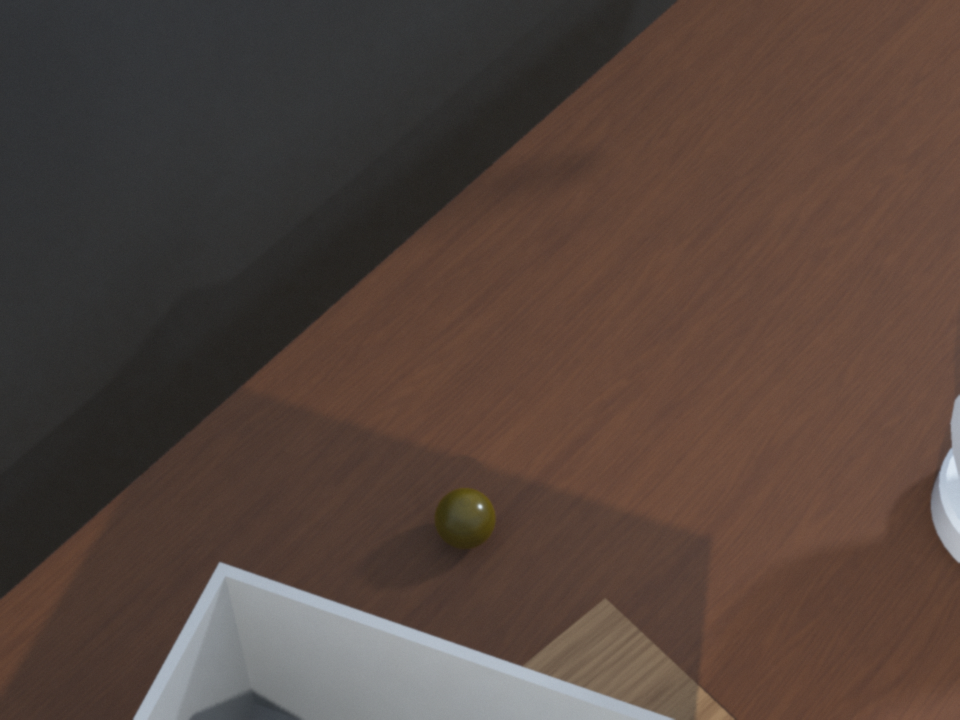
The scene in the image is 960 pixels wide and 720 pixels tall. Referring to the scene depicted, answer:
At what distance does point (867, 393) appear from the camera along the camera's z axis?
127.3 cm

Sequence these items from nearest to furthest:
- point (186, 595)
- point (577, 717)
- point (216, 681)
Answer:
point (577, 717)
point (216, 681)
point (186, 595)

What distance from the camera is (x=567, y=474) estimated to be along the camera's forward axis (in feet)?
4.027

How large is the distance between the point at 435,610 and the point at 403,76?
2.022 ft

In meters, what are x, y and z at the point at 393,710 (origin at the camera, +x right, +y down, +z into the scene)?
(-0.053, 0.216, 1.036)

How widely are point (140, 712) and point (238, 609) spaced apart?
102 mm

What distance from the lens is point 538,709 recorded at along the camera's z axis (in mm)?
960

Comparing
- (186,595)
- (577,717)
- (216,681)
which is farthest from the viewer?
(186,595)

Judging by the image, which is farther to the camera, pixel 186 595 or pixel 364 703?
pixel 186 595

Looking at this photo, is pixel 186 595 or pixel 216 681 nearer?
pixel 216 681

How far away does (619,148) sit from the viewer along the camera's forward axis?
1429 millimetres

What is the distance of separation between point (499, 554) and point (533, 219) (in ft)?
1.047

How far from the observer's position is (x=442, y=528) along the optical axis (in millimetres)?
1165

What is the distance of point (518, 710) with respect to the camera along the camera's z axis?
3.184ft

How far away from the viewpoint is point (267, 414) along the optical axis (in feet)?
4.131

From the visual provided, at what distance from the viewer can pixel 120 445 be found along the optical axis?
5.021ft

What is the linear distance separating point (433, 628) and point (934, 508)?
0.367 m

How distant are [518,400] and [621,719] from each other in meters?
0.380

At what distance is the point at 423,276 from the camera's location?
134.2cm

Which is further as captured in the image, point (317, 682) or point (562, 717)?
point (317, 682)

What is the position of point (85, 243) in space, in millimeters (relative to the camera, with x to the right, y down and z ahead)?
(-313, -92, 1334)

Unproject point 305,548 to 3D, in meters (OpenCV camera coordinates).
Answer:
(-0.123, 0.133, 1.189)

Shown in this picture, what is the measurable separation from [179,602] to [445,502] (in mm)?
196
